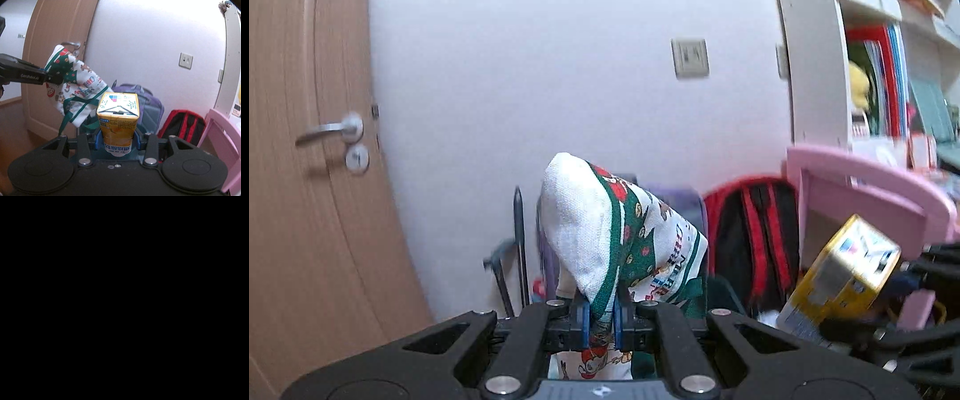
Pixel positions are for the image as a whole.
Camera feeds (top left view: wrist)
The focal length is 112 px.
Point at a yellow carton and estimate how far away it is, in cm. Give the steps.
Position in the image: (118, 119)
Opposite edges: (99, 123), (136, 126)
Size in the image = √((136 − 99)² + (126 − 123)²) = 37 px
Physical size ≈ 3.8 cm
Distance from the camera = focal length × physical size / size in the image = 112 × 3.8 / 37 = 11.5 cm
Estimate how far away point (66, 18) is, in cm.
63.5
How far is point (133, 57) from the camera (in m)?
0.693
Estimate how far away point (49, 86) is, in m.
0.196
